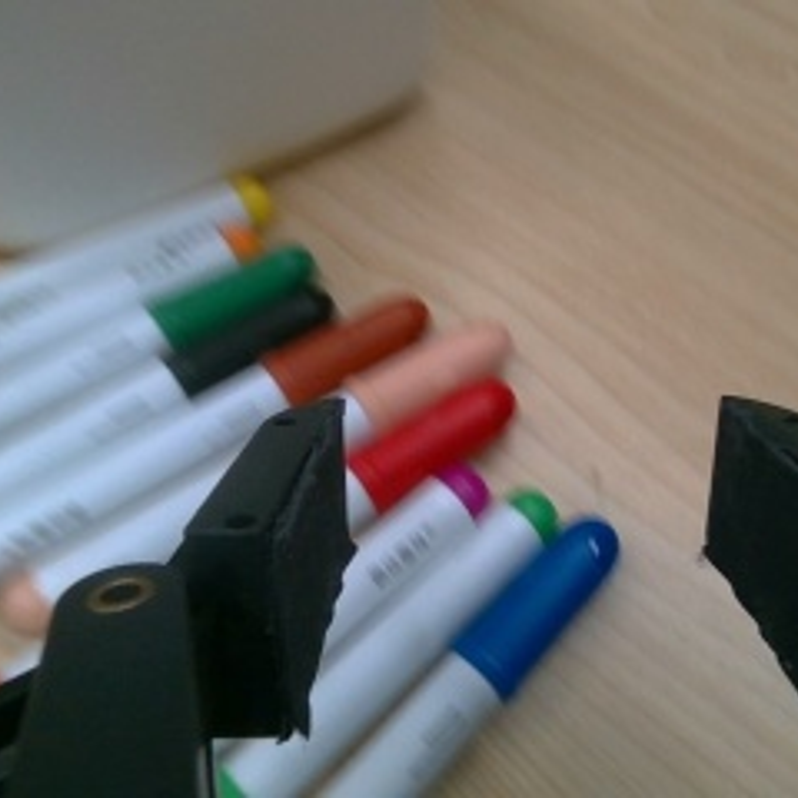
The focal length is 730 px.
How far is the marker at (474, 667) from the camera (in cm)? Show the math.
Physical size ≈ 1.5 cm
Edge pixels: (454, 650), (506, 696)
Size in pixels = √((506 − 454)² + (696 − 650)²) = 69 px
Distance = focal length × physical size / size in pixels = 730 × 1.5 / 69 = 15.9 cm
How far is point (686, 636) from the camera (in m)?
0.173
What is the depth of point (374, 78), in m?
0.230
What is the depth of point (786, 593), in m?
0.083
